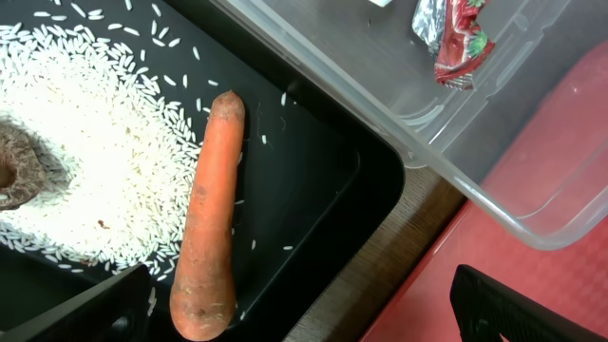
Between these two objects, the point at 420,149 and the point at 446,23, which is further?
the point at 446,23

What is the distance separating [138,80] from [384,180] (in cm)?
14.5

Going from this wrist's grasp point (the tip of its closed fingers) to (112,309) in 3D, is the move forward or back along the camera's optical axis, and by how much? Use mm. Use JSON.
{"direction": "back", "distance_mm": 19}

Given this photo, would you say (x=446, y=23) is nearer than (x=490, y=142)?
Yes

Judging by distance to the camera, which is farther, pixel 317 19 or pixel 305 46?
pixel 317 19

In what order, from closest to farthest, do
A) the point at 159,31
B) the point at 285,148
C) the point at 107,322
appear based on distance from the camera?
the point at 107,322 < the point at 159,31 < the point at 285,148

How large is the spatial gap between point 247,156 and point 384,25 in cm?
11.1

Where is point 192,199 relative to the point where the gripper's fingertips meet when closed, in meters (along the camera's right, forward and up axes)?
(-0.061, 0.074, 0.018)

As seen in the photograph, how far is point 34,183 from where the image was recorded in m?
0.145

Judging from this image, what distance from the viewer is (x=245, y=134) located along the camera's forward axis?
0.596 ft

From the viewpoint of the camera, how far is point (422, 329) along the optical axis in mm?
265

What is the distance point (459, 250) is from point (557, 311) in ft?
0.487

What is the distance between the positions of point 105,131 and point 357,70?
0.145 m

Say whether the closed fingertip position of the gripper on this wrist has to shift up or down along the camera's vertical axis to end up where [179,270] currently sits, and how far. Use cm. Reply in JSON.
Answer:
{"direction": "down", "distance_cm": 2.3}

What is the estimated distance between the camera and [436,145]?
20.6 cm

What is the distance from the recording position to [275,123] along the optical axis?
18.3 centimetres

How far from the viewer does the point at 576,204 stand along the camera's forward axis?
0.388ft

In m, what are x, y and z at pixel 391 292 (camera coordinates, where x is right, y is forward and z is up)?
(0.070, 0.249, -0.097)

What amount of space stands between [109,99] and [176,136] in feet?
0.123

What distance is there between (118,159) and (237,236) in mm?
83

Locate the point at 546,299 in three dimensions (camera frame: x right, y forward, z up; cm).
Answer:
(22.6, 28.5, -12.0)

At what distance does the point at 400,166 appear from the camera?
16.2 centimetres

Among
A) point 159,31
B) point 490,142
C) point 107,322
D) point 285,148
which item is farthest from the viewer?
point 490,142

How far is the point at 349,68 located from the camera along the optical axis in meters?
0.182

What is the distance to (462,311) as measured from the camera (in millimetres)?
89

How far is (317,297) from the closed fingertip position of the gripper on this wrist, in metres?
0.093

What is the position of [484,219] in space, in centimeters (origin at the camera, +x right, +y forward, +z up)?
(13.9, 23.8, -3.8)
